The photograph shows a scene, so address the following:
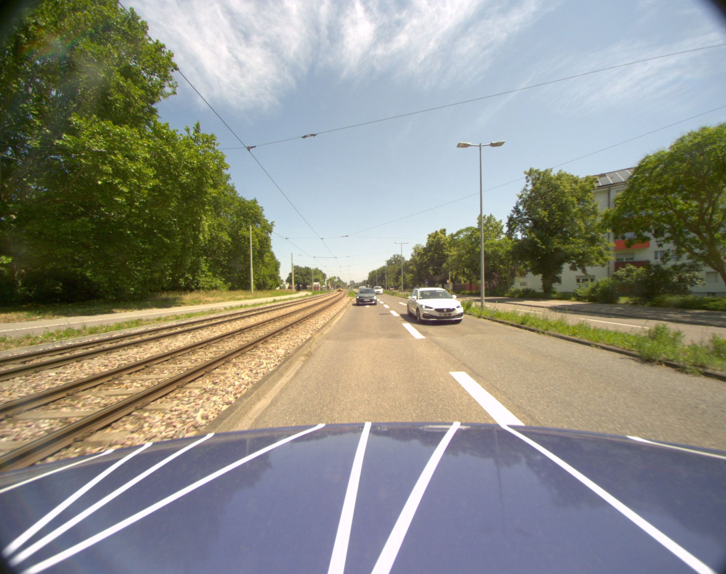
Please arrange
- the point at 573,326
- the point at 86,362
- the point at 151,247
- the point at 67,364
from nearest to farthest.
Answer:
the point at 86,362, the point at 67,364, the point at 573,326, the point at 151,247

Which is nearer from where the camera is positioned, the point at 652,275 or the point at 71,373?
the point at 71,373

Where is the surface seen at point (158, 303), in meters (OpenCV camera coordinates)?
(-15.97, 1.29, 20.90)

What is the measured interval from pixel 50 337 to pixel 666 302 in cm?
2761

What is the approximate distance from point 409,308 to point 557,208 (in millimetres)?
20131

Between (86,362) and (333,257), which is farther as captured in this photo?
(333,257)

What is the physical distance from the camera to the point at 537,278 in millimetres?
38426

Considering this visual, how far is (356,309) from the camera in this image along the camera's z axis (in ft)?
65.9

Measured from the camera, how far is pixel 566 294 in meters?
24.7

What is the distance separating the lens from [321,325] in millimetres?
10766

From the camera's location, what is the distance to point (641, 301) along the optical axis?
52.9 feet

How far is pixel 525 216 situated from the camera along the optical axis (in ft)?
89.2

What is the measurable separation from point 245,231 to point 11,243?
2587 centimetres

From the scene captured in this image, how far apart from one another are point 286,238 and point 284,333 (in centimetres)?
1527

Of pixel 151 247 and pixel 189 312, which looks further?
pixel 151 247

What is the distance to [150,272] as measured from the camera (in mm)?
21105

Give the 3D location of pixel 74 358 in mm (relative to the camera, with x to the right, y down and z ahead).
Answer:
(-7074, 1753, 6572)

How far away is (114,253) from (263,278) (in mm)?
59346

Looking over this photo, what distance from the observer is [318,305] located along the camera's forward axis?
23.5 m

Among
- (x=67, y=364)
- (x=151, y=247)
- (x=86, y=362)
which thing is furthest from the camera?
(x=151, y=247)

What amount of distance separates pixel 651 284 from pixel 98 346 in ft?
94.9

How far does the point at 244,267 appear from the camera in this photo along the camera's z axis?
43.3m

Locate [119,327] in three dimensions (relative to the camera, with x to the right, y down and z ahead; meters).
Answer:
(-8.89, 1.48, 9.77)
